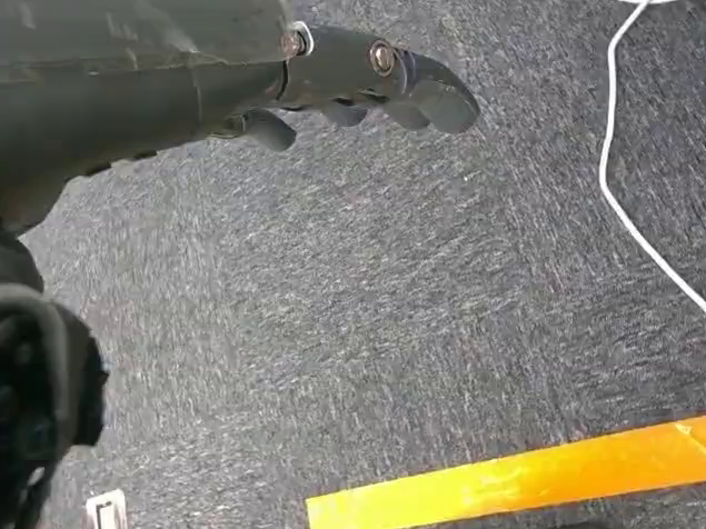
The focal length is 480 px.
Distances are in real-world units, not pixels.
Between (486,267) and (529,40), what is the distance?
0.333 metres

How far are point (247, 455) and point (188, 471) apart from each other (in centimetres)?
16.6

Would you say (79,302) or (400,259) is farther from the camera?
(79,302)

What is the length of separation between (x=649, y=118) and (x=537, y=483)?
471mm

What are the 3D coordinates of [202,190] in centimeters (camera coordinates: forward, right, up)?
(103.4, -32.0, 15.8)

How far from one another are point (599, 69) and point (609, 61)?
0.047 ft

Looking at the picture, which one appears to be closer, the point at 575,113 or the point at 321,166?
the point at 575,113

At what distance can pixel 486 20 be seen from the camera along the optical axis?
0.725 meters

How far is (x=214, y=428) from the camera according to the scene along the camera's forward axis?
2.999 ft

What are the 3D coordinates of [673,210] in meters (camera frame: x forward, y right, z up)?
(0.544, 0.373, 0.063)

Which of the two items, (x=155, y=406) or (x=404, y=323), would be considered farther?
(x=155, y=406)

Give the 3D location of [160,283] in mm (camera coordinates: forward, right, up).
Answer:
(1071, -425, -43)

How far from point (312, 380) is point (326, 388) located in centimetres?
3.1

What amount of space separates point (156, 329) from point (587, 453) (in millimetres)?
872

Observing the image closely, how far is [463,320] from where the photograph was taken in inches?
26.29

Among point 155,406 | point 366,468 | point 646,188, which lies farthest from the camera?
point 155,406

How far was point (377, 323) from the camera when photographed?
2.446 ft

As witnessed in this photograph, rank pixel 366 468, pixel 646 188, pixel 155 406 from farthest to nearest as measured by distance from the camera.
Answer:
1. pixel 155 406
2. pixel 366 468
3. pixel 646 188

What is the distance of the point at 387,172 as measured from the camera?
0.780m

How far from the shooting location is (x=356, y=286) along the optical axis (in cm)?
77.9

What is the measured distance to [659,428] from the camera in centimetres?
51.4

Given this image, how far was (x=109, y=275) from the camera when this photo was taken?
3.897 feet

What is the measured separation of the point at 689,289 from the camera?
520mm
